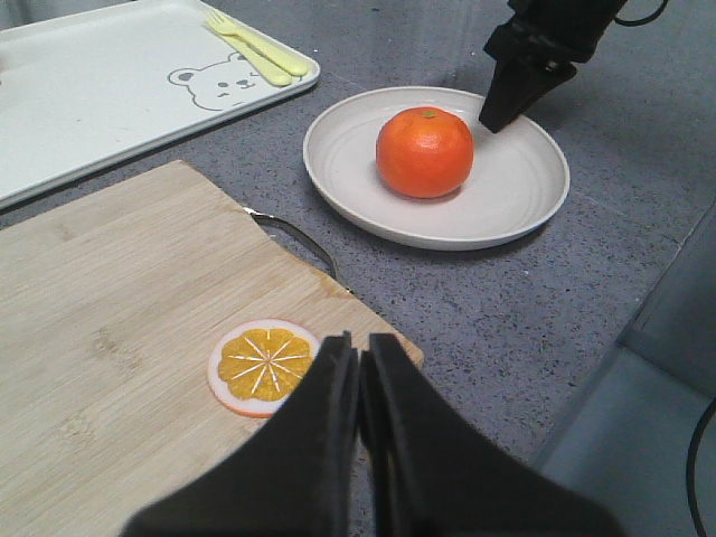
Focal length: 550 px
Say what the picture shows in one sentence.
A gripper is above a wooden board with a citrus slice on it, near a plate holding a round orange-red object and a white board with a yellow fork.
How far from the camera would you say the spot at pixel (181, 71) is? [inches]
Maybe 21.2 inches.
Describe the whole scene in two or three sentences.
A wooden board with a citrus slice on it sits on a dark speckled surface, with the gripper at the bottom of the view. Behind it are a pale plate holding a round orange-red object and a white board with a bear face drawing and a yellow fork. A second dark gripper or tool reaches in over the plate from the top right.
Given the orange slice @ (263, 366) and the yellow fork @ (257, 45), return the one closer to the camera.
the orange slice
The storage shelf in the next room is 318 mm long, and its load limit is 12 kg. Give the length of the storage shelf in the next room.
318 mm
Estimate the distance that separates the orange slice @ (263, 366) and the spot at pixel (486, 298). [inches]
Roughly 5.9 inches in a straight line.
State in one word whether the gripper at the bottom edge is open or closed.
Closed
